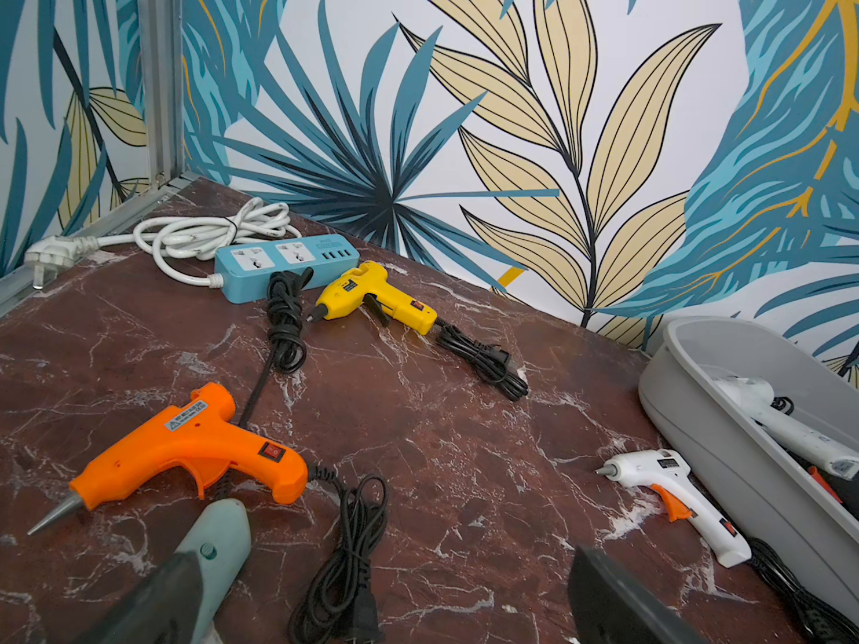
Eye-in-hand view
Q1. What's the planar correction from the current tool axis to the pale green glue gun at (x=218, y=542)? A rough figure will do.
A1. To line the gripper up with the pale green glue gun at (x=218, y=542) in its own frame, it should move 9 cm left and 10 cm down.

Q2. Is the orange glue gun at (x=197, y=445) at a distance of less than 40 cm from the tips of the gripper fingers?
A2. Yes

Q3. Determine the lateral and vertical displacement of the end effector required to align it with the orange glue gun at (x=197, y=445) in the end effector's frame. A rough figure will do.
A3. Aligning the claw with the orange glue gun at (x=197, y=445) in the end effector's frame takes 12 cm left and 8 cm down.

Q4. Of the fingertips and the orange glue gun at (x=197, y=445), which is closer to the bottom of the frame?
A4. The fingertips are closer to the bottom edge than the orange glue gun at (x=197, y=445).

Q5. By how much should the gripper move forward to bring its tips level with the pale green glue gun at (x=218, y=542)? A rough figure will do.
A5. 9 cm in the pointing direction.

